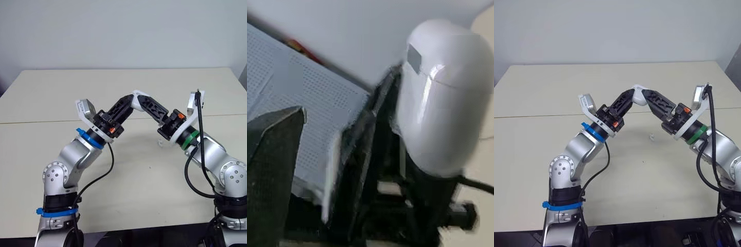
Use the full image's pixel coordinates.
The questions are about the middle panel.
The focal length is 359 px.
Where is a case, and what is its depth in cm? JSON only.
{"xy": [446, 92], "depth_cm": 9.6}
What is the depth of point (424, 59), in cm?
10.1
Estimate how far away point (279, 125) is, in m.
0.085
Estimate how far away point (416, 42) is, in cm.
10.8
